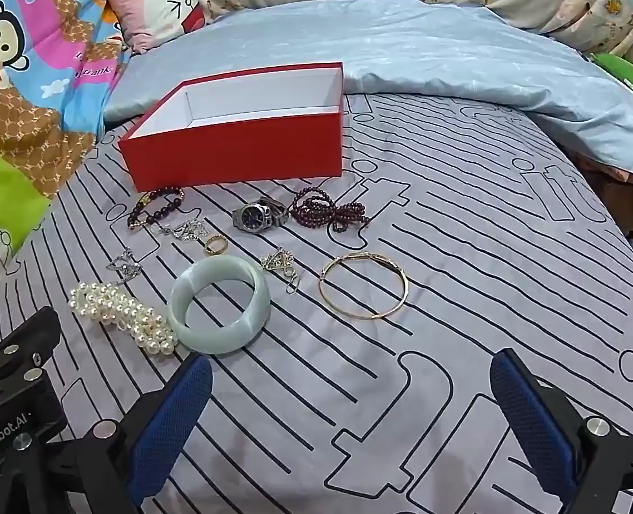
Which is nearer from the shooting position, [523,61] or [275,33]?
[523,61]

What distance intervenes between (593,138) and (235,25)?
996 millimetres

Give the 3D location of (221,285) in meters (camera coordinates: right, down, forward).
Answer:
(-0.071, 0.021, 0.251)

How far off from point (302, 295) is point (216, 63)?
54.4 centimetres

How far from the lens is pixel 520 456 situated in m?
0.14

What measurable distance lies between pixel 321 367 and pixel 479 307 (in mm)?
112

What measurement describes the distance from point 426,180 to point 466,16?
3.183 ft

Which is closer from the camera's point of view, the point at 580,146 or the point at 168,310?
the point at 168,310

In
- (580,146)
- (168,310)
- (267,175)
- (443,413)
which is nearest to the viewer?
(443,413)

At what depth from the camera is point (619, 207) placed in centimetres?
48.3

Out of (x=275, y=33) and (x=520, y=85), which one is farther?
(x=275, y=33)

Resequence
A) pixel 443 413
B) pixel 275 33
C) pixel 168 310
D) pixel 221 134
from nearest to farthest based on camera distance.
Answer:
pixel 443 413
pixel 168 310
pixel 221 134
pixel 275 33

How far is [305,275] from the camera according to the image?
9.78 inches

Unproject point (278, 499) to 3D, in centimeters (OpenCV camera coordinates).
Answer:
(-2.3, 12.4, 14.5)

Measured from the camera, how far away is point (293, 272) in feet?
0.82

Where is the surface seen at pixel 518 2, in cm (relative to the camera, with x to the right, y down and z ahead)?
(66.0, -88.8, 78.7)

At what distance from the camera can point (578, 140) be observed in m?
0.41

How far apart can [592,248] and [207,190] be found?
367 mm

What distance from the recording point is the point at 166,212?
31.0 centimetres

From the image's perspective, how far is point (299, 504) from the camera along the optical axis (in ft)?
0.47

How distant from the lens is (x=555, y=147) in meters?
0.36

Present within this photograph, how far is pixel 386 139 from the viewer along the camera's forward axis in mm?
367

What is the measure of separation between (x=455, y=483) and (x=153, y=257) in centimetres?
27.8
